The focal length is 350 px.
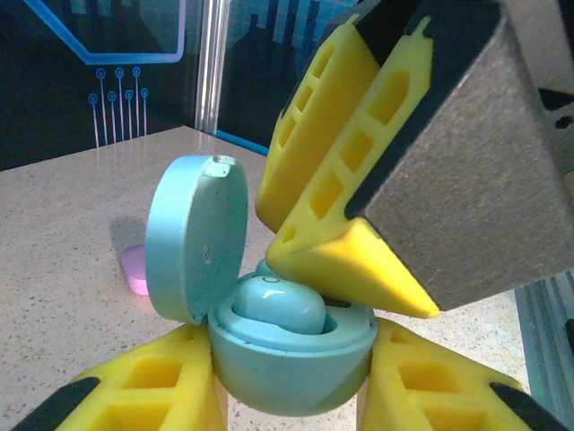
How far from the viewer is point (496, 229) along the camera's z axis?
60 mm

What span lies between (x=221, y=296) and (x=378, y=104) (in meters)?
0.06

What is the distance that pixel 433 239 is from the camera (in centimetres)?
6.1

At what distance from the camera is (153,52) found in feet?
2.14

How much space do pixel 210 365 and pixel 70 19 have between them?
0.61 meters

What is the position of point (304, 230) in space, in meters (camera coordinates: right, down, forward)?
(0.004, 0.003, 0.075)

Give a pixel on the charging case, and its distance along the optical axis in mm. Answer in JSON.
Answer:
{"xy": [291, 359], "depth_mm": 64}

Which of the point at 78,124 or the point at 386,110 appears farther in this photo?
the point at 78,124

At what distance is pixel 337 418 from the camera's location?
0.28 metres

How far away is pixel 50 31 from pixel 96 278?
14.71 inches

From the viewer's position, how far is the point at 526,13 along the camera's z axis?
0.05 metres

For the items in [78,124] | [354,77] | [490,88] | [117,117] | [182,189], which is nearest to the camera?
[490,88]

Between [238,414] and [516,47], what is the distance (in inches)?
11.48

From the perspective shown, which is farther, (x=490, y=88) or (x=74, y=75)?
(x=74, y=75)

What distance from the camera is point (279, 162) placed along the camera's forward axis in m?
0.10

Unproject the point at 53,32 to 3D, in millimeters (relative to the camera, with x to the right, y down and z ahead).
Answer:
(-330, -257, 489)

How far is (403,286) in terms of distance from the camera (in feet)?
0.22

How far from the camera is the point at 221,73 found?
2.563 ft
